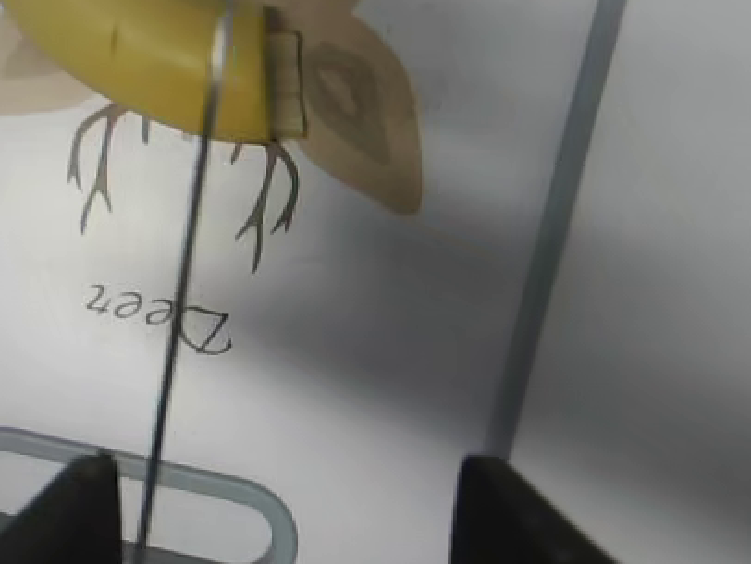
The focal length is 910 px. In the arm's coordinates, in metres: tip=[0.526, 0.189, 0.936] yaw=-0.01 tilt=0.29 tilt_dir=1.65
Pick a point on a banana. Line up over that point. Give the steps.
Banana: pixel (124, 24)
Going straight down, the gripper lands at: (290, 360)
Gap right in the picture ≈ -0.042 m
Gap up in the picture ≈ 0.091 m
Picture right, in the arm's axes = (cos(yaw), sin(yaw)) = (cos(-0.01), sin(-0.01)) = (1.000, -0.010)
Picture up, in the arm's axes = (-sin(yaw), cos(yaw)) = (0.010, 1.000)
Move = gap right × picture right + gap up × picture up = -0.042 × (1.000, -0.010) + 0.091 × (0.010, 1.000) = (-0.041, 0.091) m
New position = tip + move = (0.526, 0.189) + (-0.041, 0.091) = (0.485, 0.280) m
Length of the move = √((-0.041)² + 0.091²) = 0.100 m
Lined up before moving (within 0.02 m)? 0.100 ≥ 0.02, so no
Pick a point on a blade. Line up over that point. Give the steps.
Blade: pixel (222, 39)
Going straight down, the gripper lands at: (290, 360)
Gap right in the picture ≈ -0.017 m
Gap up in the picture ≈ 0.087 m
Picture right, in the arm's axes = (cos(yaw), sin(yaw)) = (cos(-0.01), sin(-0.01)) = (1.000, -0.010)
Picture up, in the arm's axes = (-sin(yaw), cos(yaw)) = (0.010, 1.000)
Move = gap right × picture right + gap up × picture up = -0.017 × (1.000, -0.010) + 0.087 × (0.010, 1.000) = (-0.016, 0.087) m
New position = tip + move = (0.526, 0.189) + (-0.016, 0.087) = (0.510, 0.276) m
Length of the move = √((-0.016)² + 0.087²) = 0.088 m
Lined up before moving (within 0.02 m)? 0.088 ≥ 0.02, so no
